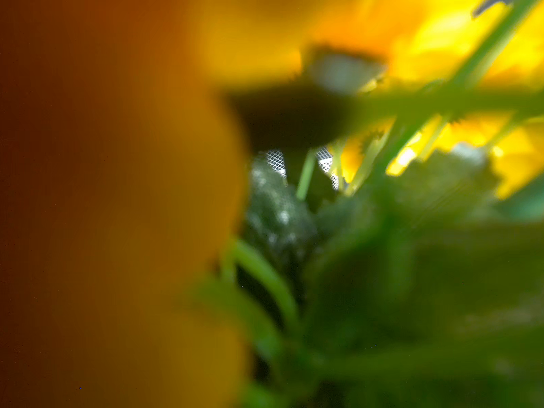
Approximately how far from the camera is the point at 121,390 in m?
0.061

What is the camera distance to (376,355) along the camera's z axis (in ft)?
0.162

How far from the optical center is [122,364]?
2.31 inches

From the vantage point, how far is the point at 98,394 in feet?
0.189

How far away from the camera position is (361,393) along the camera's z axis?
0.162 ft

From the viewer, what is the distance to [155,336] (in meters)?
0.045

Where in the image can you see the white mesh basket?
[276,162]

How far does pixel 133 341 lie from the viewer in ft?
0.161

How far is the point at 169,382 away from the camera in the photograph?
4.7cm
